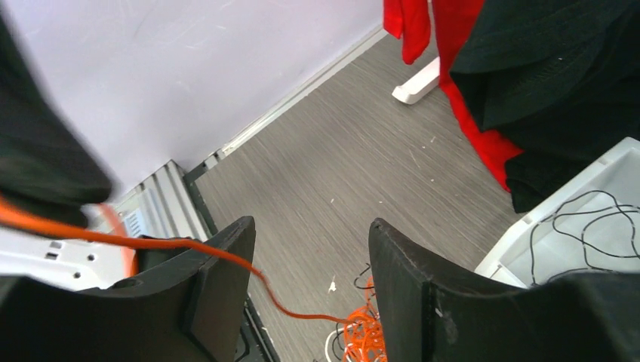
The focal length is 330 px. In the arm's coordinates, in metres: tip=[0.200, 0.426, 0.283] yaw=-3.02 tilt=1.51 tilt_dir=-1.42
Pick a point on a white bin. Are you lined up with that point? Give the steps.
White bin: at (612, 175)
Where the gripper would land if lowered vertically: (396, 336)
Offset right in the picture ~ 0.231 m
Offset up in the picture ~ 0.115 m
Picture right, in the arm's axes = (cos(yaw), sin(yaw)) = (cos(-3.02), sin(-3.02)) = (-0.993, -0.121)
Picture up, in the arm's axes = (-sin(yaw), cos(yaw)) = (0.121, -0.993)
Move = offset right * picture right + offset up * picture up = 0.231 * (-0.993, -0.121) + 0.115 * (0.121, -0.993) = (-0.215, -0.142) m
Goal = tip + move = (0.200, 0.426) + (-0.215, -0.142) = (-0.015, 0.284) m
Distance to move = sqrt((-0.215)**2 + (-0.142)**2) = 0.258 m
Lined up (within 0.02 m)? 0.258 >= 0.02, so no
